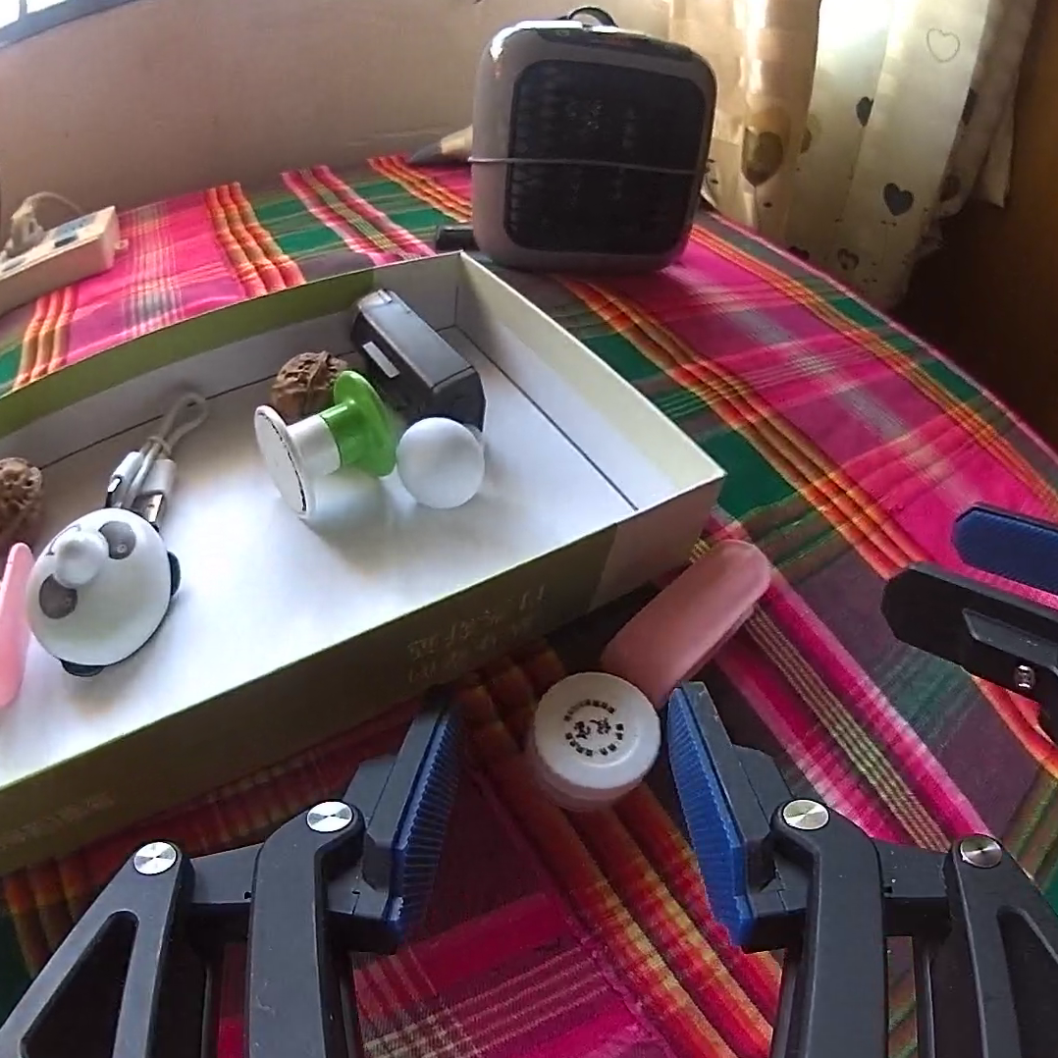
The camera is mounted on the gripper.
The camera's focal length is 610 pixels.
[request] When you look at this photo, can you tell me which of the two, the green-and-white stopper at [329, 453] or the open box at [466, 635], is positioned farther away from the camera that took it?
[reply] For the green-and-white stopper at [329, 453] versus the open box at [466, 635], the deeper object is the green-and-white stopper.
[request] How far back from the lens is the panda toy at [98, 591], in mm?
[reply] In this image, the depth of the panda toy at [98, 591] is roughly 118 millimeters.
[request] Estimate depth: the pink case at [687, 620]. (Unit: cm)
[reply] Along the camera's viewing axis, the pink case at [687, 620] is 13.5 centimeters out.
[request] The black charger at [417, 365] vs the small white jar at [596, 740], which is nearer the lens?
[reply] Weighing the black charger at [417, 365] against the small white jar at [596, 740] for camera distance, the nearer is the small white jar.
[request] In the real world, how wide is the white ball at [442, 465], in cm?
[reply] The physical width of the white ball at [442, 465] comes out to 2.5 centimeters.
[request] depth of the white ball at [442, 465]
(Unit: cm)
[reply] The range from the camera to the white ball at [442, 465] is 16.1 centimeters.
